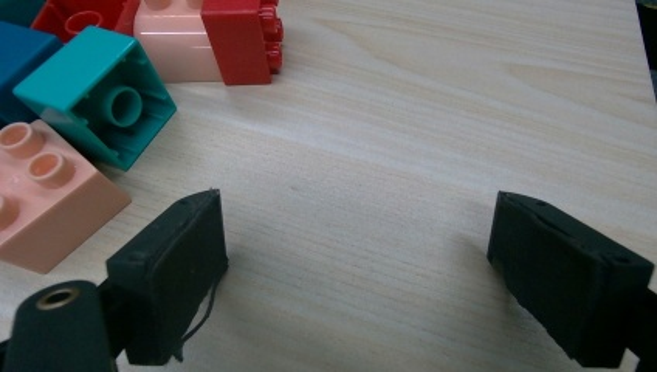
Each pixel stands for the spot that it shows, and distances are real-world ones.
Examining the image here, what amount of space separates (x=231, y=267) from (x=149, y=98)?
0.071m

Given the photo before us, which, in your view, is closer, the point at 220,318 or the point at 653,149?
the point at 220,318

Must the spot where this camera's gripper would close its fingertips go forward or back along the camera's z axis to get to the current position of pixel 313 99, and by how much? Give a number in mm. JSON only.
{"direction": "forward", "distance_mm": 22}

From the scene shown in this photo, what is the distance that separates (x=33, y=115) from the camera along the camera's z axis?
0.344ft

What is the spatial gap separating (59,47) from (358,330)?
0.416ft

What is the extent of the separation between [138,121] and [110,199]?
34 mm

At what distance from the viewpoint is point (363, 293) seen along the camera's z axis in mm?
98

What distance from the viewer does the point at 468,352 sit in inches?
3.56

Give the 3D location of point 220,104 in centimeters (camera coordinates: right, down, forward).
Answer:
(-4.2, -3.2, 13.3)

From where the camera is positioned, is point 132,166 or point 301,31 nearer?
point 132,166

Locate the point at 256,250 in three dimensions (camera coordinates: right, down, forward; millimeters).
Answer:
(-22, 20, 105)

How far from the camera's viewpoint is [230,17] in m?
0.111

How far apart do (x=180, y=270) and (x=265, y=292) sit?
3.6 centimetres

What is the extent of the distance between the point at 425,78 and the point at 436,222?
0.065m

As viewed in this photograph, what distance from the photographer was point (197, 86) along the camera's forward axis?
0.138m

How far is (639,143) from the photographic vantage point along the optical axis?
0.123m

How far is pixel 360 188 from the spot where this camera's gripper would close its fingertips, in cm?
0.6

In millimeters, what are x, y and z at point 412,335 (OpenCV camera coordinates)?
(23, 41, 93)

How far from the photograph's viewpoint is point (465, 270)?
0.332ft

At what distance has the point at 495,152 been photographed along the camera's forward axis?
12.2 centimetres

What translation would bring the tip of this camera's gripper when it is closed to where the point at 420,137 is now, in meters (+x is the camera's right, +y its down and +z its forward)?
(0.026, -0.025, 0.013)

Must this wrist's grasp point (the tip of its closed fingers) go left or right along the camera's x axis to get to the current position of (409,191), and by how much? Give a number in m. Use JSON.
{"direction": "right", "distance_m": 0.019}

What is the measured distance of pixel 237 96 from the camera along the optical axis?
5.32 inches

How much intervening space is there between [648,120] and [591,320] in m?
0.115

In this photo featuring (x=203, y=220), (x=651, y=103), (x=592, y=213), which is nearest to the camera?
(x=203, y=220)

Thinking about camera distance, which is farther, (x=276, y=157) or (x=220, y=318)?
(x=276, y=157)

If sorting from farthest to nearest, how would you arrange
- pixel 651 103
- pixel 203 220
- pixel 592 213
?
pixel 651 103 > pixel 592 213 > pixel 203 220
